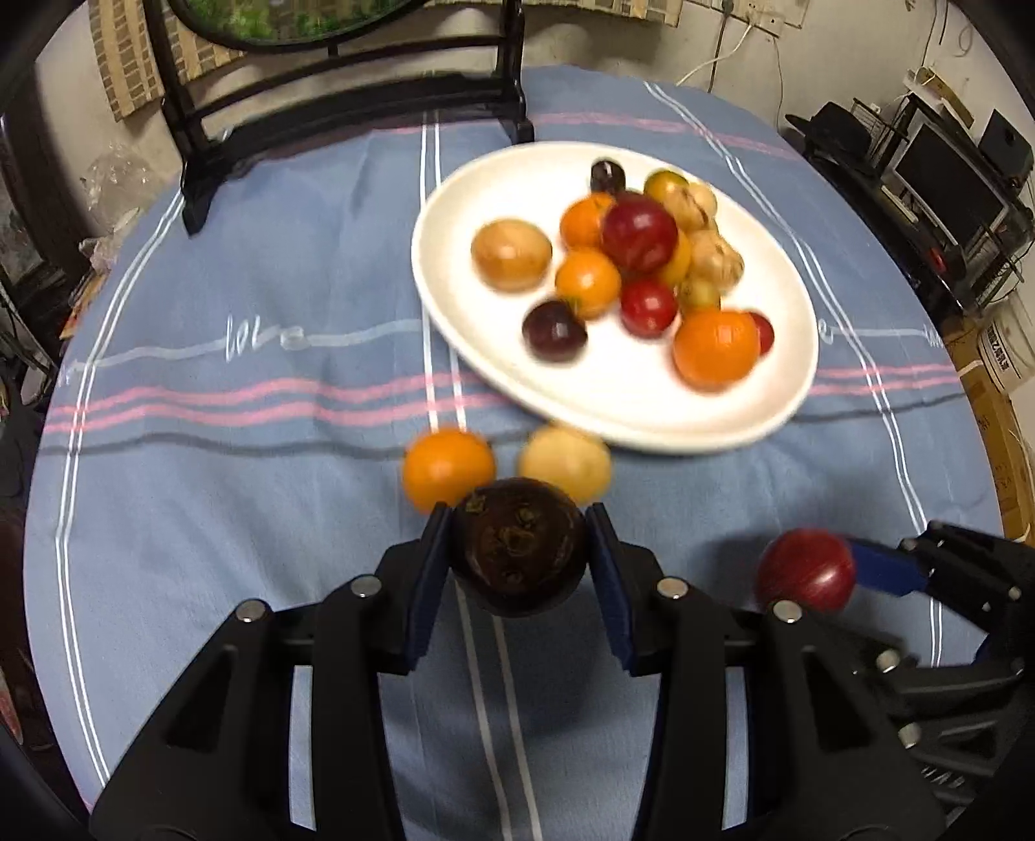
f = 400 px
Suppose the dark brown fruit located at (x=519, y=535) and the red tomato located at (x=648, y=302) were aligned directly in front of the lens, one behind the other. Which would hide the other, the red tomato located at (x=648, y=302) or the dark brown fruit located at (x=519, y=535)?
The dark brown fruit
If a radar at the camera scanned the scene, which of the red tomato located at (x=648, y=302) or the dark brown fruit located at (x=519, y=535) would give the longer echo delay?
The red tomato
